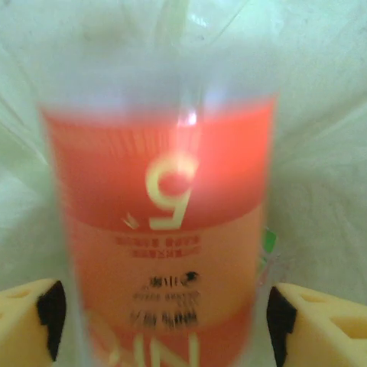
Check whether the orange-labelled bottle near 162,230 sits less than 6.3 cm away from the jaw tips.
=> yes
